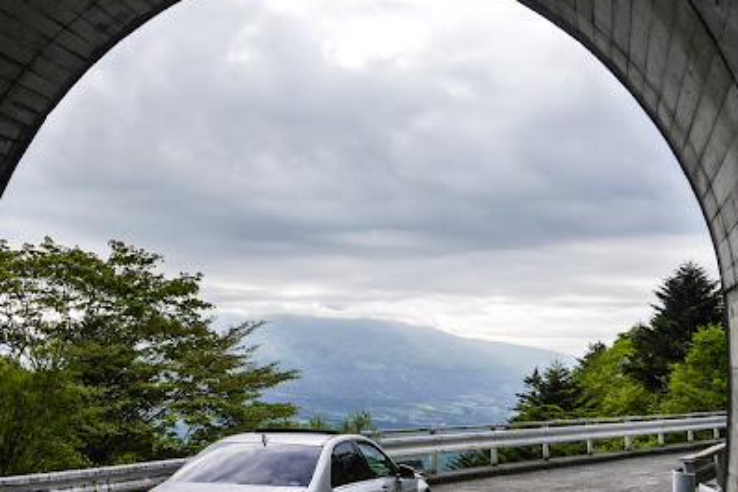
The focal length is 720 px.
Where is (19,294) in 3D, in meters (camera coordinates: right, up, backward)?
(-9.40, -1.31, -18.94)

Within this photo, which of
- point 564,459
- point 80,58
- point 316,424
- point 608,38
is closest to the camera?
point 608,38

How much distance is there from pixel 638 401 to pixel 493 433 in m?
39.1

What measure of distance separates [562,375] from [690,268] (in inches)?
623

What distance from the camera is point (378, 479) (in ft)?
25.1

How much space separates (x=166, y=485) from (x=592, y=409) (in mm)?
56942

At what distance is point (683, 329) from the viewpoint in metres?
50.7

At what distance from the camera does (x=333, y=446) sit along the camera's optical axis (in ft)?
23.1

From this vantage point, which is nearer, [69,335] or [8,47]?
[8,47]

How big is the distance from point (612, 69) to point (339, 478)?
4289 millimetres

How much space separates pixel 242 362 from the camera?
21.9 m

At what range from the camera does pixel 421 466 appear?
34.6 ft

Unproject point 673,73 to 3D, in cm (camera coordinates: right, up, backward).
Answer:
(171, 97, -418)

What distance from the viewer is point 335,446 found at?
7.09 m

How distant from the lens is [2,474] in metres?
12.7

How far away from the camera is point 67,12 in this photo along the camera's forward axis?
5.32 metres

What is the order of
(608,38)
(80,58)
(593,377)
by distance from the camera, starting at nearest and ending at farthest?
(608,38) → (80,58) → (593,377)

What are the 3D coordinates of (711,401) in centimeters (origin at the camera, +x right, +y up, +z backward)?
(1872, -861, -3977)

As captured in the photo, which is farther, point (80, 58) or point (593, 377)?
point (593, 377)

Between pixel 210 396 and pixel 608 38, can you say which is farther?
pixel 210 396

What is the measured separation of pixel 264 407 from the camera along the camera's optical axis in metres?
21.3

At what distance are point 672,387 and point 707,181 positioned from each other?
41.7 meters

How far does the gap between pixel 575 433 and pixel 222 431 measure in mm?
9921
